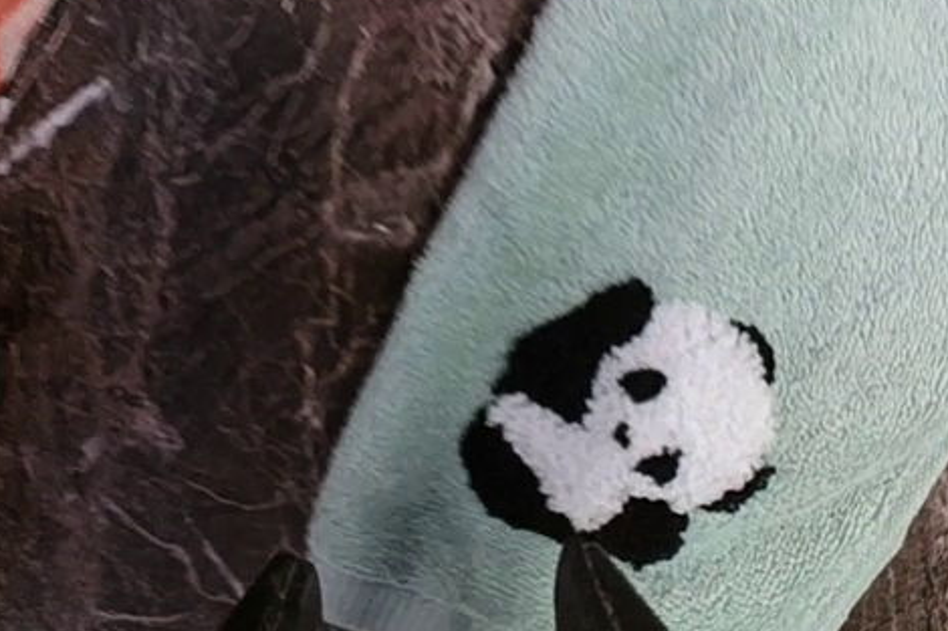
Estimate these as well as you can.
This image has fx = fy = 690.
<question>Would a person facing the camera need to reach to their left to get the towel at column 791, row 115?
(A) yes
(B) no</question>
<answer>A</answer>
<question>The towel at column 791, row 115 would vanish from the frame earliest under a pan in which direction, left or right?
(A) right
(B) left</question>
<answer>B</answer>
